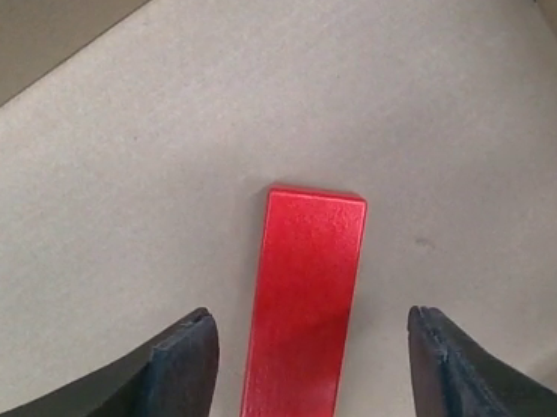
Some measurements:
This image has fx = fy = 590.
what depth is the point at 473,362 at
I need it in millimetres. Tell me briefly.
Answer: The distance between the lens and the point at 473,362 is 99 mm.
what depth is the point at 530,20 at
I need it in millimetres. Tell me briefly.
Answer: The distance between the lens and the point at 530,20 is 173 mm.
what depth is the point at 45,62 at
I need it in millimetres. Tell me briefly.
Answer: The distance between the lens and the point at 45,62 is 166 mm.
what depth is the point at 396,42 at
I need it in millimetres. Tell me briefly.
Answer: The distance between the lens and the point at 396,42 is 172 mm.
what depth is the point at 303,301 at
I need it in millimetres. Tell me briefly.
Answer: The distance between the lens and the point at 303,301 is 167 mm.
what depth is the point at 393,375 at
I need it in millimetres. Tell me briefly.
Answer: The distance between the lens and the point at 393,375 is 189 mm.
